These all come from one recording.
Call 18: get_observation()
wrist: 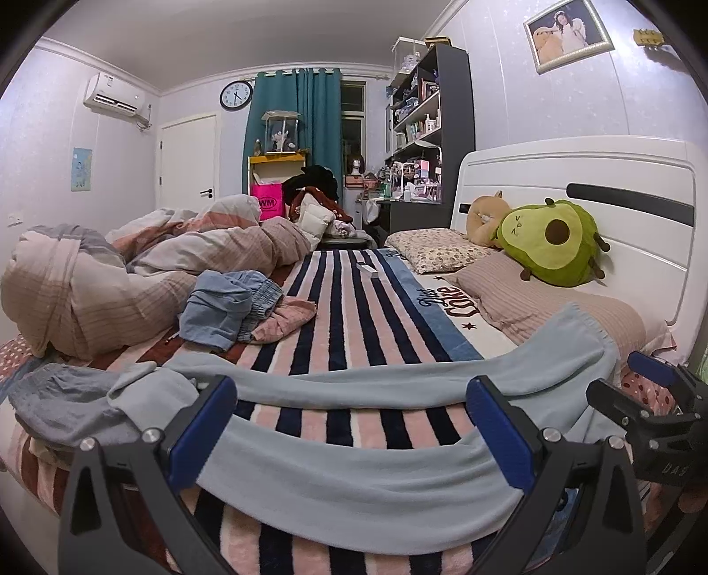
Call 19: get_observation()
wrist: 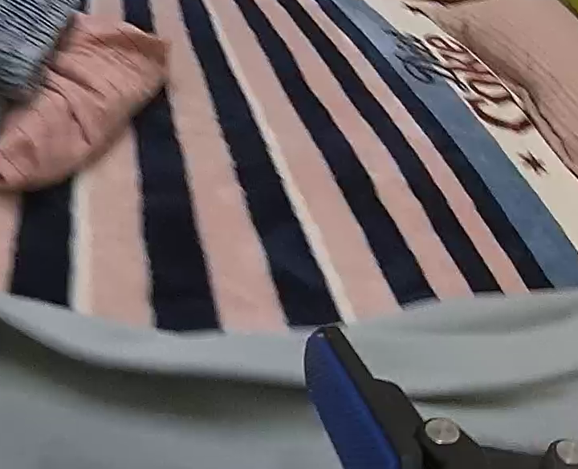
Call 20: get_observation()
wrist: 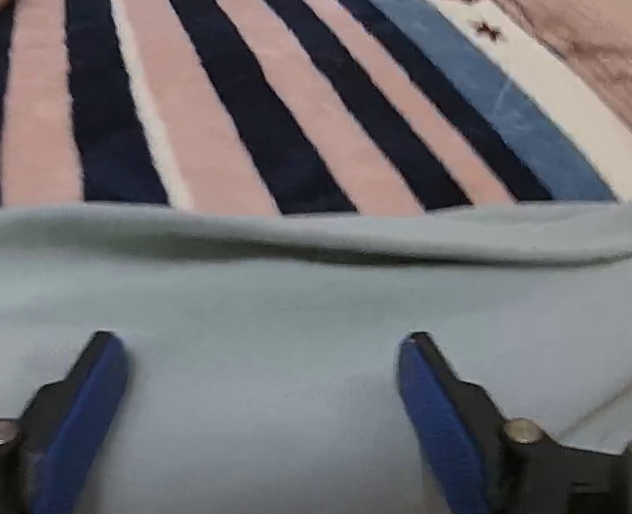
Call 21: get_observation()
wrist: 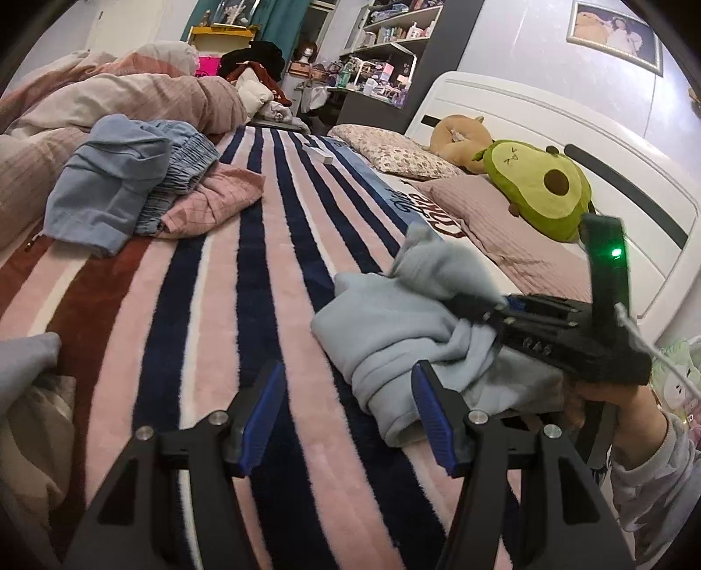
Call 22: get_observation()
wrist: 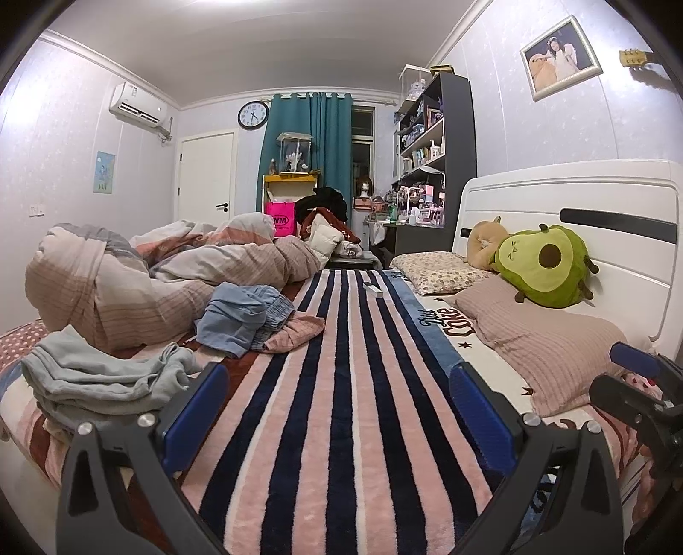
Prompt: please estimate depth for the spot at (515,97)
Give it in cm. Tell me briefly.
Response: Roughly 93.1cm.

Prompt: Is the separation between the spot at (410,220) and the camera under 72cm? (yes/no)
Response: no

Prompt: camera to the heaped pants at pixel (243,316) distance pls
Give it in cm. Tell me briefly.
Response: 56.3cm, roughly.

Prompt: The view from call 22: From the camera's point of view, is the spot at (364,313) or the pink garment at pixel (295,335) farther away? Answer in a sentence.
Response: The more distant is the spot at (364,313).

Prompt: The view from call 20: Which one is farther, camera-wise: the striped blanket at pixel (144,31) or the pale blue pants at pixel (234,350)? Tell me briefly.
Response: the striped blanket

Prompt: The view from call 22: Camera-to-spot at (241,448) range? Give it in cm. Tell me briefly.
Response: 28.7cm or so.

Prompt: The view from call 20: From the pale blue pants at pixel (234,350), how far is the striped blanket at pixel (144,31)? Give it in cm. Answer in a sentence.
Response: It's about 20.7cm.

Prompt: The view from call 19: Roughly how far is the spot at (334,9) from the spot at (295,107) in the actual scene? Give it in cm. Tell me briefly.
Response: Best guess: 31.0cm.

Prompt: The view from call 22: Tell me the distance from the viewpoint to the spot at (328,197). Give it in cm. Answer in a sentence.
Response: Its depth is about 223.8cm.

